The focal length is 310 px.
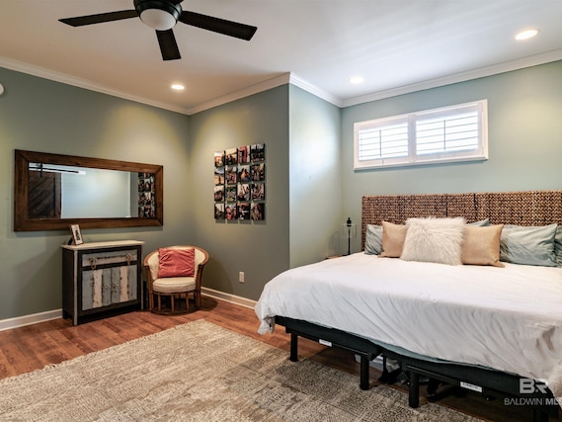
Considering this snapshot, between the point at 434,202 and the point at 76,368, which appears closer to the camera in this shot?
the point at 76,368

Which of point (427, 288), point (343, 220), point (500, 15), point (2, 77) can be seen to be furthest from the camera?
point (343, 220)

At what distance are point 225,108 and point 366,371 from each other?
3.56m

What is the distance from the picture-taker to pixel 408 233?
3.28 metres

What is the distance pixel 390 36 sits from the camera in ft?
9.21

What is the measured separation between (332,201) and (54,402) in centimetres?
349

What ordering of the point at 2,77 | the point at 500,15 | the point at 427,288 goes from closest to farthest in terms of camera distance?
the point at 427,288, the point at 500,15, the point at 2,77

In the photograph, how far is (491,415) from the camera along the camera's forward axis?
1914mm

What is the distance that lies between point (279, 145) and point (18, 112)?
2795 mm

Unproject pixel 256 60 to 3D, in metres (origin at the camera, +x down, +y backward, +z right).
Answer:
(-1.55, -3.24, -0.26)

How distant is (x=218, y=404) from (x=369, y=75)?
3.55 meters

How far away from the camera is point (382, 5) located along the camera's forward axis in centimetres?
237

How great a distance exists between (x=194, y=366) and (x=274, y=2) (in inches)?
111

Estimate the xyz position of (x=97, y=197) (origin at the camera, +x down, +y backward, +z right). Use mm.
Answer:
(-171, -3808, -2277)

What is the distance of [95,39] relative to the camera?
2743mm

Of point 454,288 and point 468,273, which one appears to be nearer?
point 454,288

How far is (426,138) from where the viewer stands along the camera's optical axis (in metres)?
3.88

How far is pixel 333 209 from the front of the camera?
4370mm

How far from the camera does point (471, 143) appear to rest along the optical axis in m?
3.61

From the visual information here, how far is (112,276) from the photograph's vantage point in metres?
3.55

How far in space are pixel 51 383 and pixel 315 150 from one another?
3408 millimetres

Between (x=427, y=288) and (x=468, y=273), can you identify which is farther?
(x=468, y=273)

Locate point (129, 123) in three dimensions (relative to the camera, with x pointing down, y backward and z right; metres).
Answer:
(-1.18, -4.13, -2.02)
